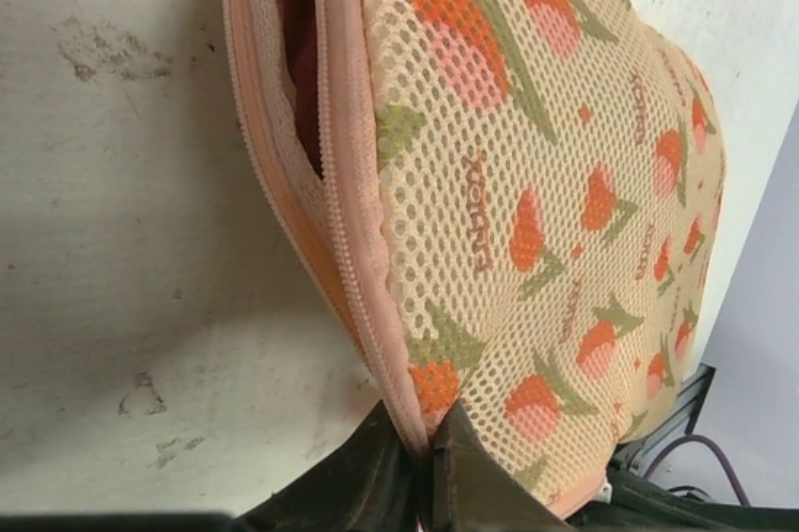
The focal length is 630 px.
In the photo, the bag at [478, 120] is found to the right of the gripper.
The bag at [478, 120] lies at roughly 5 inches from the camera.
